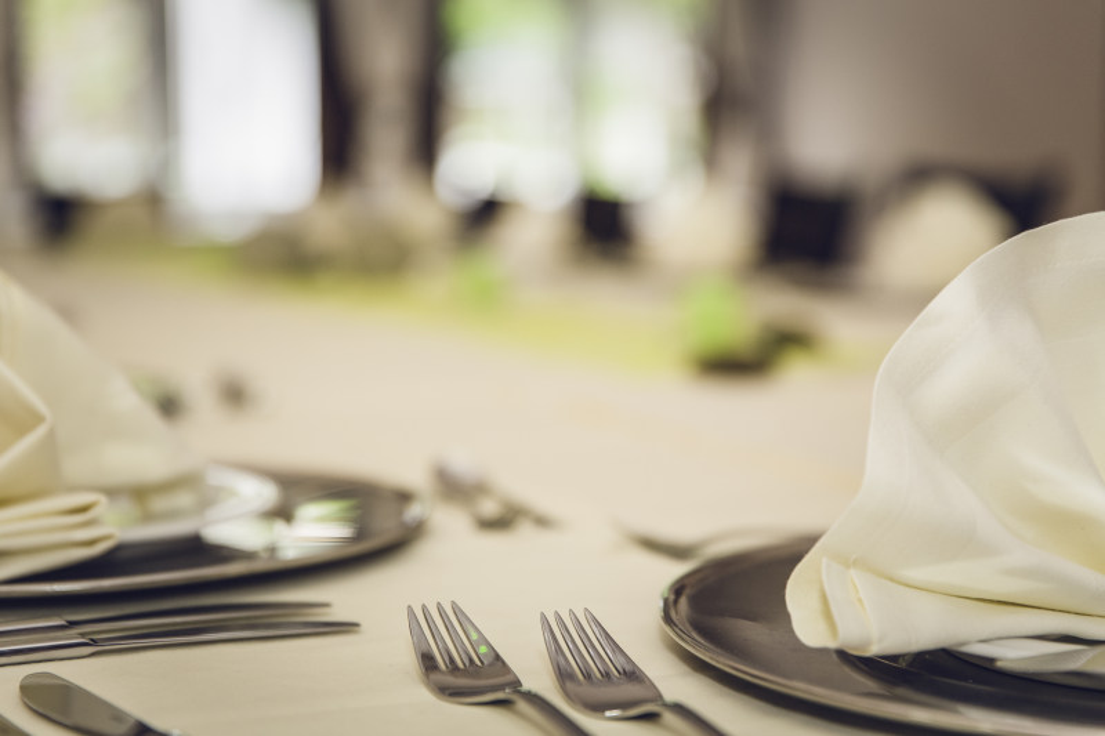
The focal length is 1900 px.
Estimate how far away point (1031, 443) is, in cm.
61.9
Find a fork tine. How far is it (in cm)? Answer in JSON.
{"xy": [612, 648], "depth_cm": 61.5}
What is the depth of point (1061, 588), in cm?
60.0
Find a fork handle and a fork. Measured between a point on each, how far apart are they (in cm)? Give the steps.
Fork handle: at (546, 711), depth ≈ 55.8 cm
Fork: at (474, 669), depth ≈ 60.9 cm
Offset in the image plane ≈ 2.4 cm
Depth offset = 60.9 - 55.8 = 5.1 cm
Distance = √(offset in the image plane² + depth offset²) = √(2.4² + 5.1²) = 5.6 cm
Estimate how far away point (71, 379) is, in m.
0.768
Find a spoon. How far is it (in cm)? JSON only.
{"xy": [706, 540], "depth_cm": 81.0}
